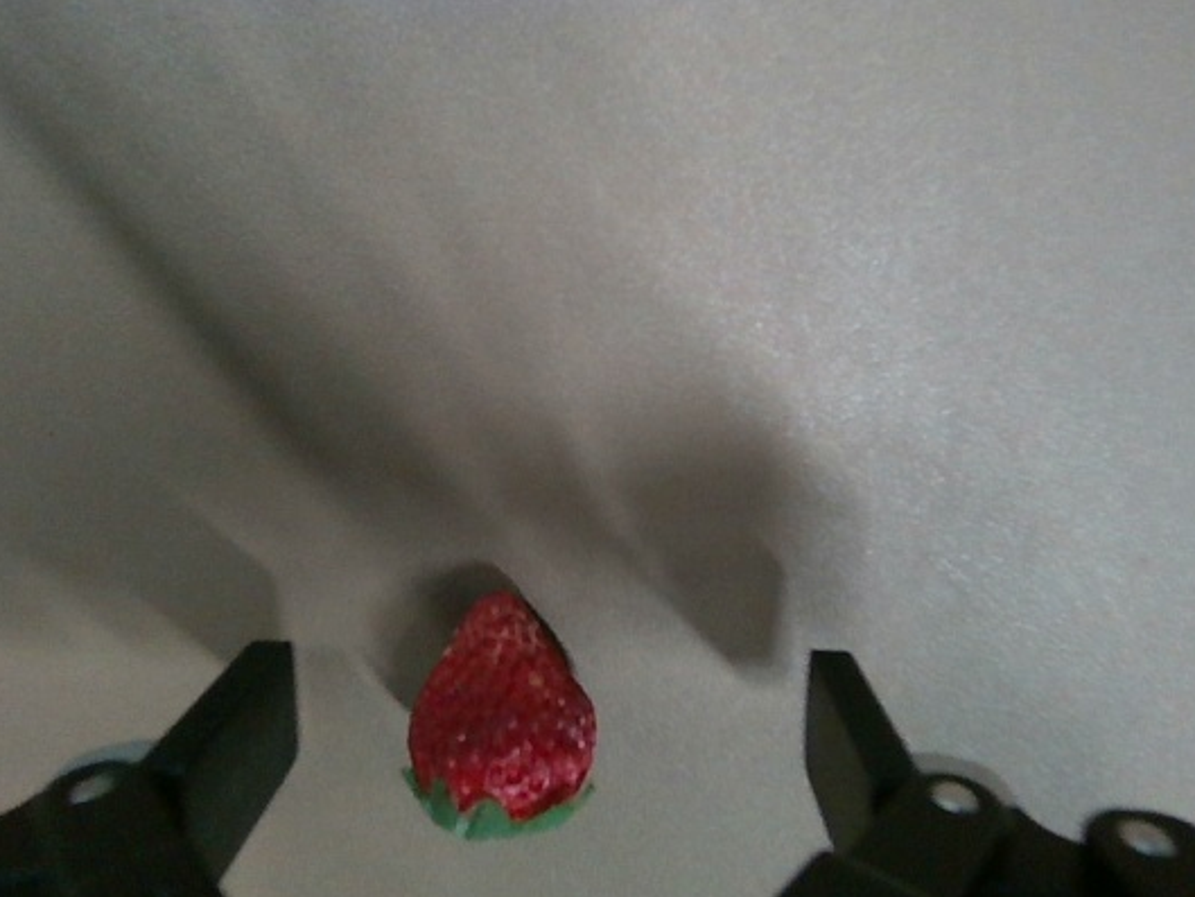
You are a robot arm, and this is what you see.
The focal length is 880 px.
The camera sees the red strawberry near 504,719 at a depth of 13.0 centimetres.
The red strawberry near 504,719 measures 2.9 centimetres across.
